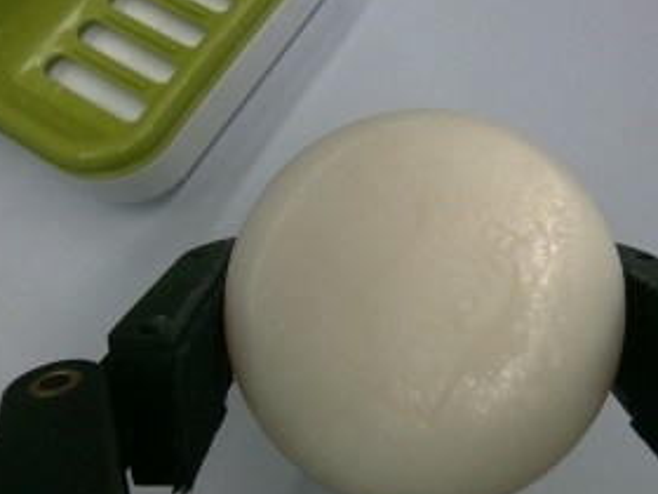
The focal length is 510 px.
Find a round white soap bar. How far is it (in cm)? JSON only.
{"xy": [426, 314], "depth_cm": 7.2}
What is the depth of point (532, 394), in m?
0.070
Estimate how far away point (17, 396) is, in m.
0.062
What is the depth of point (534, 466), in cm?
7.0
